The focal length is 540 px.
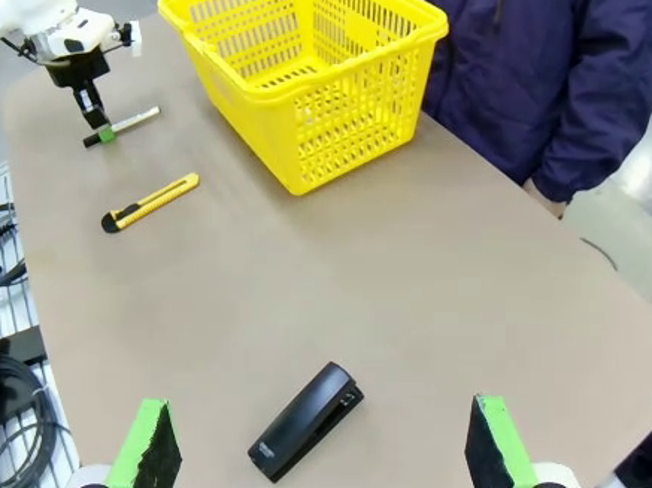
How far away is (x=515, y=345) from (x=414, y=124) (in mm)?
316

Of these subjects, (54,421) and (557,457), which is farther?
(54,421)

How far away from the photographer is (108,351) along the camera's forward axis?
56.0 centimetres

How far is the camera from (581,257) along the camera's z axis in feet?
1.886

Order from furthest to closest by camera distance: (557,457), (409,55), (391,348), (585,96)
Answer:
1. (585,96)
2. (409,55)
3. (391,348)
4. (557,457)

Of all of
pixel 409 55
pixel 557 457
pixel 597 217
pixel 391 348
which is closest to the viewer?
pixel 557 457

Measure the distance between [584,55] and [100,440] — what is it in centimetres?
72.0

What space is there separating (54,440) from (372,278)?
0.480 meters

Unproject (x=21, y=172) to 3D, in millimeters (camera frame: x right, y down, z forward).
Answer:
(-501, -118, 791)

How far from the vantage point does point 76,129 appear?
33.21 inches

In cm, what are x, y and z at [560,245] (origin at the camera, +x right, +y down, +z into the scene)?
(27.0, 0.2, 58.7)

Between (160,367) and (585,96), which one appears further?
(585,96)

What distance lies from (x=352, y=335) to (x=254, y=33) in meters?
0.514

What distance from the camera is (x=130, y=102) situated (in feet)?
2.869

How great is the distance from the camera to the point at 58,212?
716 millimetres

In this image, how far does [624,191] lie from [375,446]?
69.66 inches

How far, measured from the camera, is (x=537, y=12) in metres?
0.599

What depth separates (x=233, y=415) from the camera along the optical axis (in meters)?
0.503

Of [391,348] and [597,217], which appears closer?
[391,348]

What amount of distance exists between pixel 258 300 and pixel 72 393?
0.764 feet

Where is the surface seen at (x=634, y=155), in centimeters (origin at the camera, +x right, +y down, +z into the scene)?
(125.3, -35.4, 193.3)

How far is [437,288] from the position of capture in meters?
0.569

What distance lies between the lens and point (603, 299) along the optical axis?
535 millimetres
